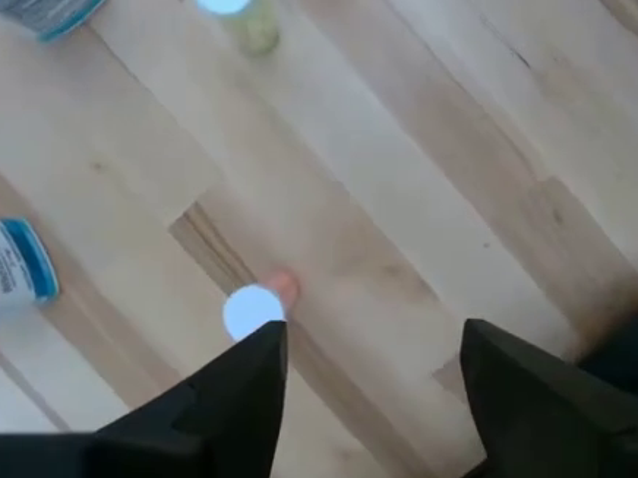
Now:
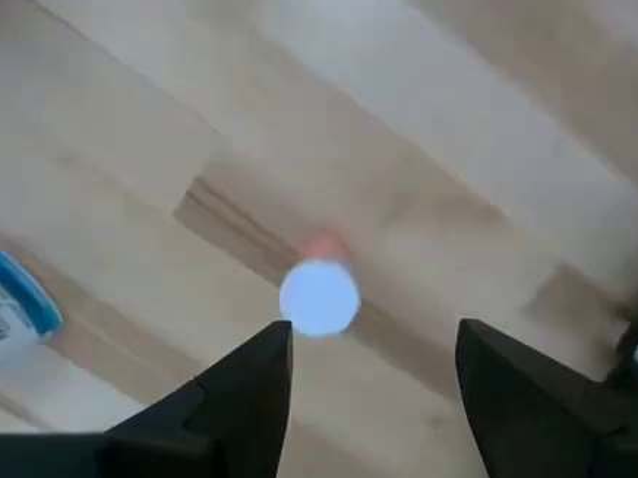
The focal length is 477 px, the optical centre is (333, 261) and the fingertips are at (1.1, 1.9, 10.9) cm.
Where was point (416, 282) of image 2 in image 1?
[351, 329]
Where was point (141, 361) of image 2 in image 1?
[110, 341]
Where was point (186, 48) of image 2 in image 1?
[209, 103]
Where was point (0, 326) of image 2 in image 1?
[9, 281]
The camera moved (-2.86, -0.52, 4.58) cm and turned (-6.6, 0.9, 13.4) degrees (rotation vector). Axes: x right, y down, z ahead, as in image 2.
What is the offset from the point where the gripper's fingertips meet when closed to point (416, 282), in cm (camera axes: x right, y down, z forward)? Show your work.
Same point in image 1: (351, 329)
Lens distortion: small
With the camera's turn undone = (351, 329) rotated by (6.6, -0.9, -13.4) degrees = (352, 269)
Disparity in x = 352 - 416 = -64 px
Pixels from centre = 352 - 333 = 19 px
Depth = (focal length * move right - pixels from centre * move ahead) / disparity = (477 * (-2.86) - 19 * 4.58) / (-64) = (-1364.22 - 87.02) / (-64) = -1451.24 / (-64) = 22.7 cm
Right of the camera = (x - centre x) * depth / focal length = (416 - 333) * 22.7 / 477 = 3.9 cm
Down from the camera = (y - centre y) * depth / focal length = (282 - 261) * 22.7 / 477 = 1.0 cm
Offset = (right, down, depth) - fingertips = (3.9, 1.0, 22.7) - (1.1, 1.9, 10.9) = (2.8, -0.9, 11.8) cm
Between the fingers? no
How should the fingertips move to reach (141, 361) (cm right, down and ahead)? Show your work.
Same point in image 1: (110, 341)
Lens distortion: small
With the camera's turn undone = (110, 341) rotated by (6.6, -0.9, -13.4) degrees = (123, 336)
Disparity in y = 336 - 361 = -25 px
Pixels from centre = 336 - 261 = 75 px
Depth = (focal length * move down - pixels from centre * move ahead) / disparity = (477 * (-0.52) - 75 * 4.58) / (-25) = (-248.04 - 343.5) / (-25) = -591.54 / (-25) = 23.7 cm
Right of the camera: about -9.7 cm
Down from the camera: about 5.0 cm
Offset = (right, down, depth) - fingertips = (-9.7, 5.0, 23.7) - (1.1, 1.9, 10.9) = (-10.8, 3.1, 12.8) cm
Between the fingers? no
